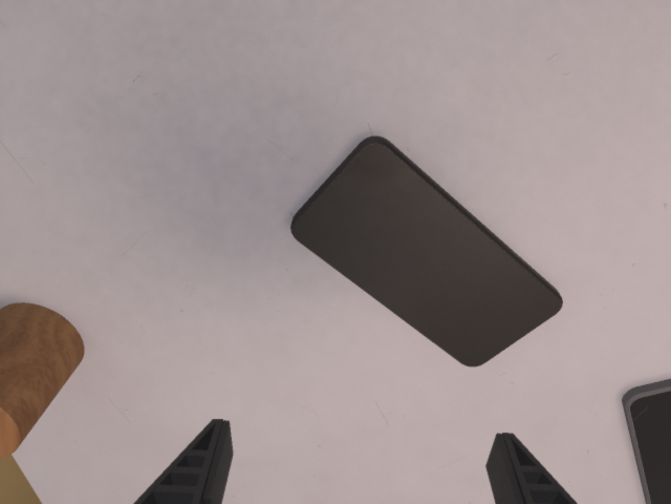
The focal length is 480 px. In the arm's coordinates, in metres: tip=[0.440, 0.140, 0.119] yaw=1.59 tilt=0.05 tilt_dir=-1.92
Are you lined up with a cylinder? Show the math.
Cylinder: at (33, 366)
Spot straight below the gripper: (366, 240)
Error right in the image: about -0.181 m
Error up in the image: about -0.078 m
Image right, in the arm's axes = (cos(yaw), sin(yaw)) = (cos(1.59), sin(1.59)) = (-0.019, 1.000)
Image up, in the arm's axes = (-sin(yaw), cos(yaw)) = (-1.000, -0.019)
Move = error right * image right + error up * image up = -0.181 * (-0.019, 1.000) + (-0.078) * (-1.000, -0.019) = (0.081, -0.180) m
New position = tip + move = (0.440, 0.140) + (0.081, -0.180) = (0.521, -0.040) m
Length of the move = sqrt(0.081^2 + (-0.180)^2) = 0.197 m
Lined up (within 0.02 m)? 0.197 >= 0.02, so no
